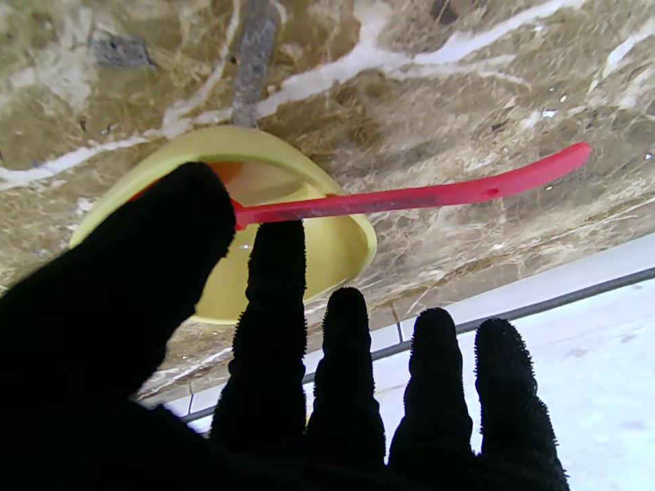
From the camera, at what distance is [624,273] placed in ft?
0.854

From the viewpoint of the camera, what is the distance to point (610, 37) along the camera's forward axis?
14.0 centimetres

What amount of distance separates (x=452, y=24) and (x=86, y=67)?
0.380 ft

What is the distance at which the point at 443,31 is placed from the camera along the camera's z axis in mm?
125

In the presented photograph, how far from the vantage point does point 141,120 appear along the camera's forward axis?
13.0cm

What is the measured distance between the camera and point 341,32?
119 mm

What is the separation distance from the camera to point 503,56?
0.453 ft

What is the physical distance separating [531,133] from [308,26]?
0.120 m

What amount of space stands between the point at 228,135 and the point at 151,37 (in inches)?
1.36

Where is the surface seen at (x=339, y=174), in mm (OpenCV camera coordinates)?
(6, -32, 172)

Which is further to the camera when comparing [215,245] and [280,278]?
[280,278]

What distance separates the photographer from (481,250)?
0.266 m

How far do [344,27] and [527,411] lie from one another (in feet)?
0.432

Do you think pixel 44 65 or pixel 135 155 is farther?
pixel 135 155

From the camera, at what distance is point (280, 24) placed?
113mm

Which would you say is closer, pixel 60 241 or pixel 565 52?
pixel 565 52

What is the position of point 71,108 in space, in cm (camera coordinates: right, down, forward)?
(-8.3, -4.4, 12.1)
